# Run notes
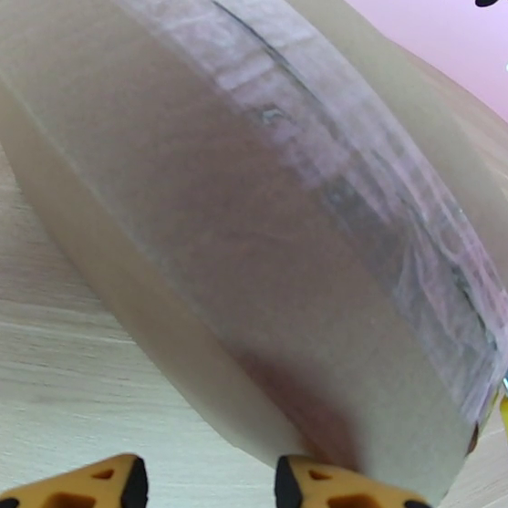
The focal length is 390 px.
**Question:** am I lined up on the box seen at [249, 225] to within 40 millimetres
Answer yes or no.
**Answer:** no

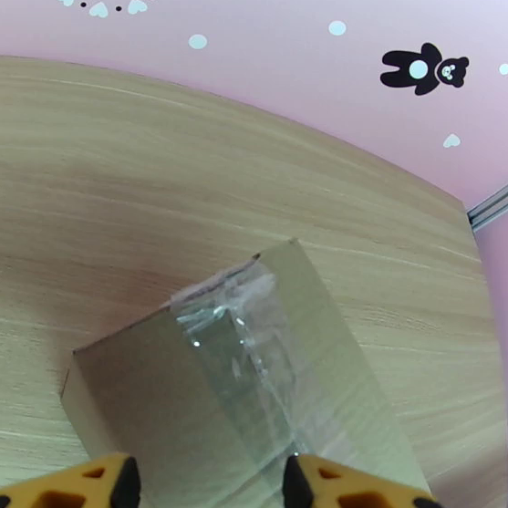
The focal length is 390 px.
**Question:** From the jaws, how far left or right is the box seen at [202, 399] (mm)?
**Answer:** It's 4 millimetres to the left.

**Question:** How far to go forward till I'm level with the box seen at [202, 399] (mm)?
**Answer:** Approx. 54 millimetres.

